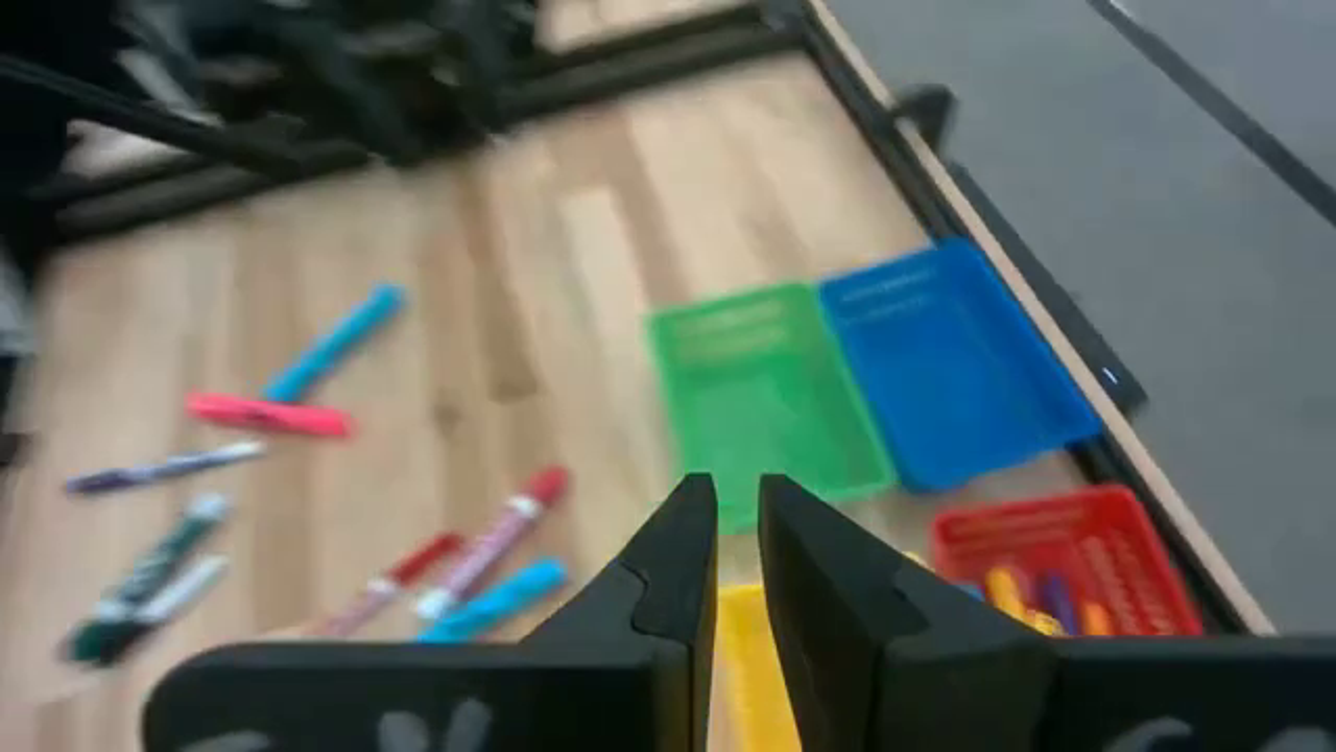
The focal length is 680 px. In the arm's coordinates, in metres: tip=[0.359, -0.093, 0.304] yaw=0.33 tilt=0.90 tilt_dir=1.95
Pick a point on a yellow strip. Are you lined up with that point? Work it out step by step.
Yellow strip: at (735, 669)
Going straight down, the gripper lands at: (723, 704)
Offset right in the picture ≈ 0.007 m
Offset up in the picture ≈ 0.014 m
Picture right, in the arm's axes = (cos(yaw), sin(yaw)) = (cos(0.33), sin(0.33)) = (0.946, 0.324)
Picture up, in the arm's axes = (-sin(yaw), cos(yaw)) = (-0.324, 0.946)
Move = offset right * picture right + offset up * picture up = 0.007 * (0.946, 0.324) + 0.014 * (-0.324, 0.946) = (0.002, 0.016) m
Goal = tip + move = (0.359, -0.093) + (0.002, 0.016) = (0.361, -0.077) m
Distance to move = sqrt(0.002^2 + 0.016^2) = 0.016 m
Lined up (within 0.02 m)? 0.016 < 0.02, so yes
